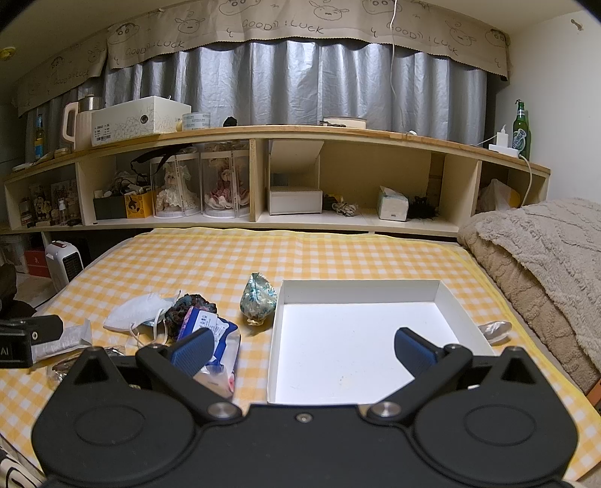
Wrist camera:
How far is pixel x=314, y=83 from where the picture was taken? 0.917 m
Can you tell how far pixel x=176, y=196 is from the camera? 0.862 m
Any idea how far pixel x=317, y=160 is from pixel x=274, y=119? 0.281 m
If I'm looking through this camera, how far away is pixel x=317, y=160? 0.893 m
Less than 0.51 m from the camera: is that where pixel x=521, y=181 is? No
